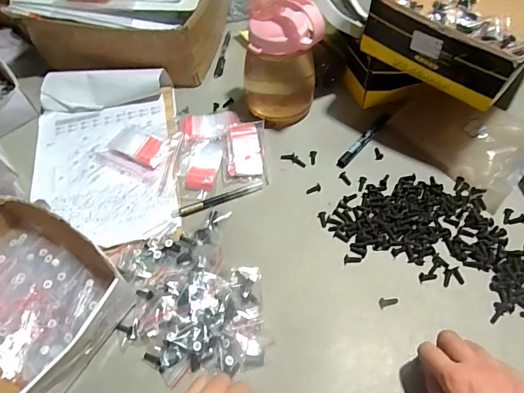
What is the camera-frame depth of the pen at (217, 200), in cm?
58.5
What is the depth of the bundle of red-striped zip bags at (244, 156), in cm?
62.3
